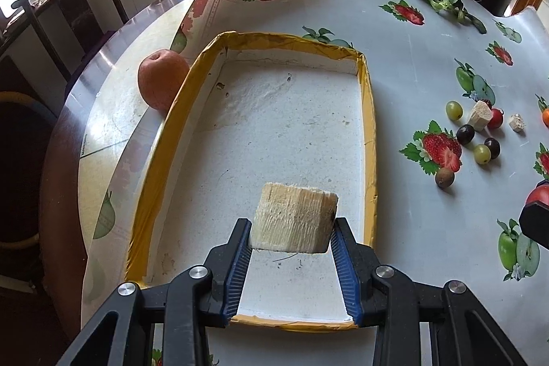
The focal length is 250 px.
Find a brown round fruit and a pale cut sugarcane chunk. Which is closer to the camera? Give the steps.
Brown round fruit: at (163, 71), depth ~ 24.0 cm
Pale cut sugarcane chunk: at (295, 219), depth ~ 10.1 cm
Depths: 10.1 < 24.0
Answer: pale cut sugarcane chunk
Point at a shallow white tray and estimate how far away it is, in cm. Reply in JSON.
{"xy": [263, 108], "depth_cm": 27.9}
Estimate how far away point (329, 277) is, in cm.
19.5
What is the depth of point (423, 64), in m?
0.319
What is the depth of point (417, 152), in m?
0.260
